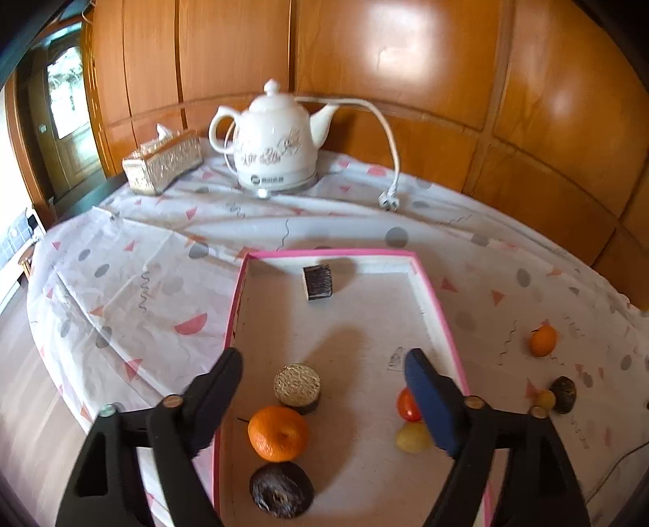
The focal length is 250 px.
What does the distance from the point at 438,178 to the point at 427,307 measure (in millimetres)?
303

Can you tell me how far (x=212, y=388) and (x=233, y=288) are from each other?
0.20 meters

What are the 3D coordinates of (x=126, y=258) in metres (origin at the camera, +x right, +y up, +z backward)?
(-0.296, 0.037, -0.290)

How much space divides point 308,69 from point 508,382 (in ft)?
1.92

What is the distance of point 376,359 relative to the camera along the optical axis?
207 millimetres

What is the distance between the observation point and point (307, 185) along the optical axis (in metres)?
0.41

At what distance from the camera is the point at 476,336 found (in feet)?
0.75

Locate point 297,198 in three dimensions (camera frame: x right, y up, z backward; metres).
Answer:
(-0.039, 0.131, -0.370)

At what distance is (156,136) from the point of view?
609mm

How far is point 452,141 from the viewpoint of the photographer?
0.35m

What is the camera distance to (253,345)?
0.692ft

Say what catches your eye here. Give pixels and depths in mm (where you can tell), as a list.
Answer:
- small red fruit [407, 405]: 161 mm
- tissue box [162, 166]: 404 mm
- dark round fruit [281, 489]: 114 mm
- pink-rimmed tray [440, 312]: 212 mm
- white kettle [276, 142]: 329 mm
- yellow fruit [544, 399]

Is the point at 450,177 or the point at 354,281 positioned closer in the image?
the point at 354,281

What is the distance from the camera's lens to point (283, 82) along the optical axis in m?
0.39

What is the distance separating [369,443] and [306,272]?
16.3 cm

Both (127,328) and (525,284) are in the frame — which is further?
(525,284)

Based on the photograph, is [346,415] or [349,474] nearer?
[349,474]

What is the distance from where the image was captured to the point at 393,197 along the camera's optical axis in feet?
1.18
